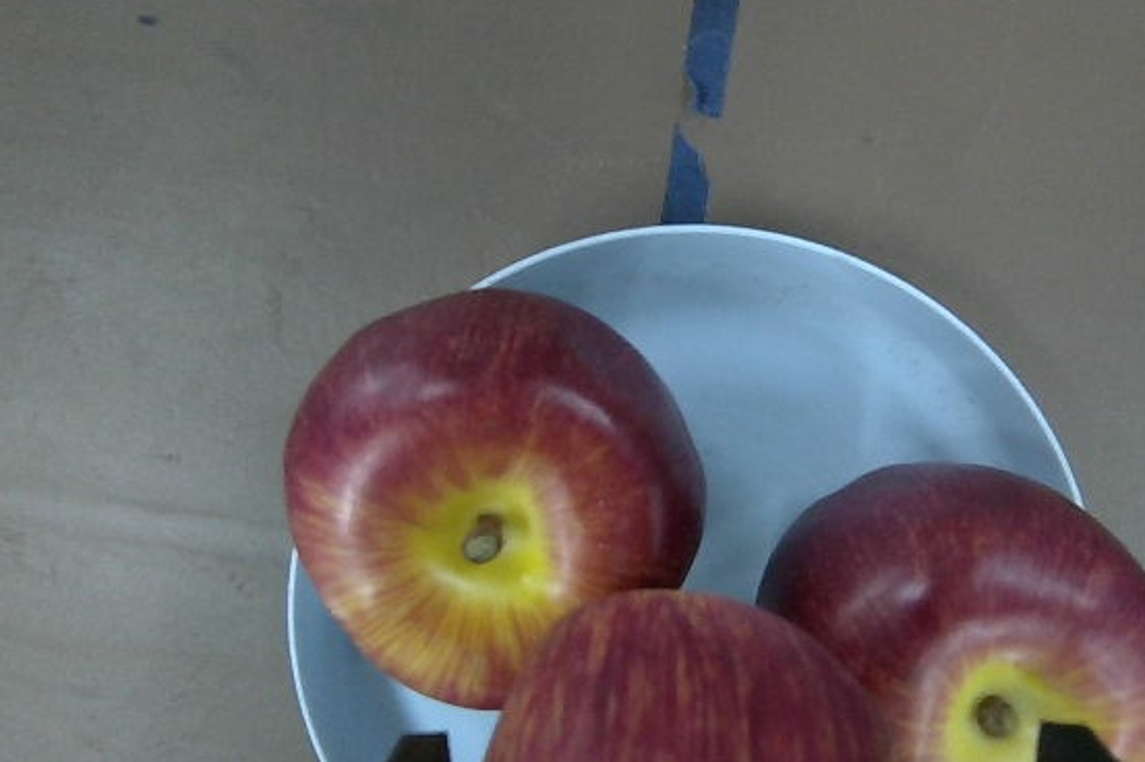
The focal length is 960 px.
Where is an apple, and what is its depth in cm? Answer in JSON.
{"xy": [493, 471], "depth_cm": 15.9}
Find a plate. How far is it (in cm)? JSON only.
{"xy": [812, 371], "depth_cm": 21.9}
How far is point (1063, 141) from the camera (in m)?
0.216
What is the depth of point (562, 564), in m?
0.162
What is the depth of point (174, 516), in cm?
23.4
